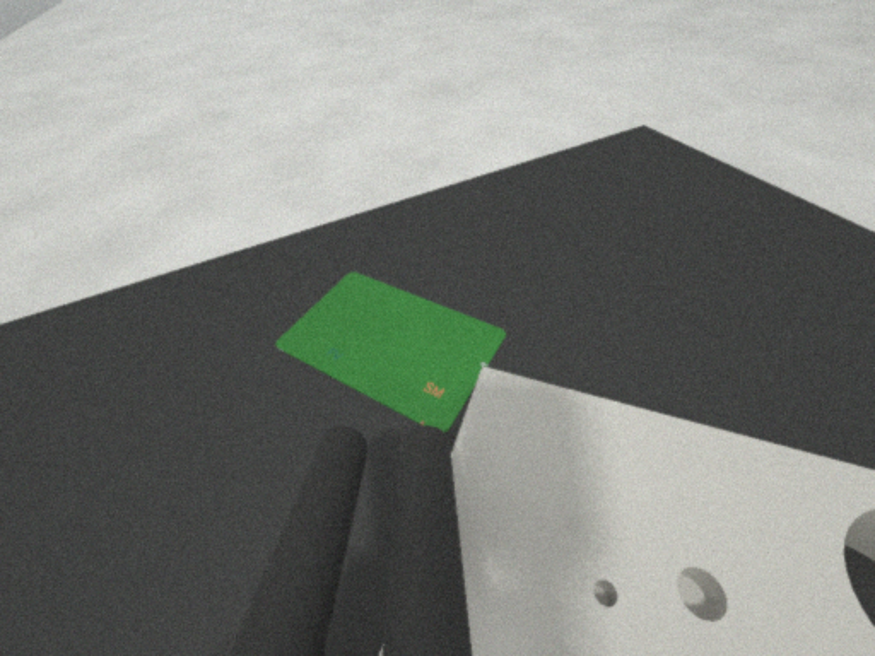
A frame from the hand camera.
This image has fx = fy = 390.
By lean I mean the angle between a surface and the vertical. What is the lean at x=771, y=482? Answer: 90°.
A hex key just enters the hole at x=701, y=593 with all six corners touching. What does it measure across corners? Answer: 0.9 cm.
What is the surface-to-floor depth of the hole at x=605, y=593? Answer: 0.8 cm.
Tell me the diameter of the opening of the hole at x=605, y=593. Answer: 0.5 cm.
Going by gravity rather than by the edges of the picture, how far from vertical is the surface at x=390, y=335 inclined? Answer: 90°.
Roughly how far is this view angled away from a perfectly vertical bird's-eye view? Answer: 41°.
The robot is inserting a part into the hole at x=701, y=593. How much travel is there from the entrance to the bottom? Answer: 0.9 cm.
